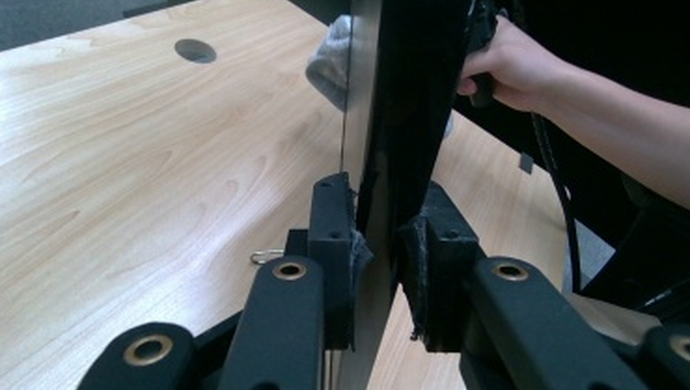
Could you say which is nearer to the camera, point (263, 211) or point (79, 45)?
point (263, 211)

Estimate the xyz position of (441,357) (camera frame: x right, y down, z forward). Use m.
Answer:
(0.081, 0.138, 0.342)

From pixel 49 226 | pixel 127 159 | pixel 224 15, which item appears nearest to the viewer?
pixel 49 226

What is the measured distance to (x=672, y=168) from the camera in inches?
16.43

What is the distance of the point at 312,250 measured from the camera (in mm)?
80

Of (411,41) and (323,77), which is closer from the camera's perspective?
(411,41)

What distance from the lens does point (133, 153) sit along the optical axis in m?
0.353

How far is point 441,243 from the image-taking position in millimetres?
80

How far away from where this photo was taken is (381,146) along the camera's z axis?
7.8 centimetres

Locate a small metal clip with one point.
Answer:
(265, 256)

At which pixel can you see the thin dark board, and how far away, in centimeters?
[396, 99], 7.3 centimeters

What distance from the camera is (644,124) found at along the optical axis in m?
0.407

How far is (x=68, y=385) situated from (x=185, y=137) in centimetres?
23.4

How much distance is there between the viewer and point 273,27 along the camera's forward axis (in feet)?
1.944

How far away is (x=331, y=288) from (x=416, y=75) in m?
0.043

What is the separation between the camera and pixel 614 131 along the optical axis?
16.51 inches

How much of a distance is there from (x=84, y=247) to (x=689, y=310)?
0.703 m

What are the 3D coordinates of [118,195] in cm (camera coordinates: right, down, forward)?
(-18.4, 0.0, 32.1)
